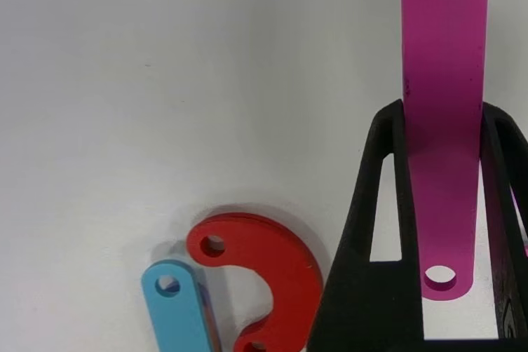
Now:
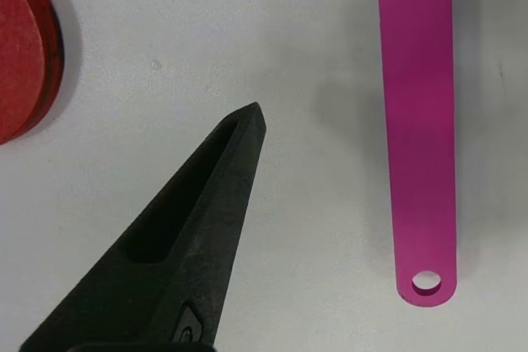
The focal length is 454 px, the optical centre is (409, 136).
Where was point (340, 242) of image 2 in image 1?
out of view
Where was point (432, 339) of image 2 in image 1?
out of view
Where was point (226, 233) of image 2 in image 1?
on the gripper
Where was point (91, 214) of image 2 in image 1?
out of view
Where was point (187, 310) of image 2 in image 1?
on the gripper
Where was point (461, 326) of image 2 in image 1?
out of view
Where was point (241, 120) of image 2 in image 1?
on the gripper
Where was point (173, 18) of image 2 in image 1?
out of view
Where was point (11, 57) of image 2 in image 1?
out of view
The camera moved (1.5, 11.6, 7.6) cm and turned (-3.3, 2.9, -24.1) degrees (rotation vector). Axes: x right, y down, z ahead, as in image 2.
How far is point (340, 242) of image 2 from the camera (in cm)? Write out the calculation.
Match in image 1: out of view, so can't triangulate
Depth ~ 15.5 cm
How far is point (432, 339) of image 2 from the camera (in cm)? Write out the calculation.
Match in image 1: out of view, so can't triangulate
Depth ~ 16.7 cm
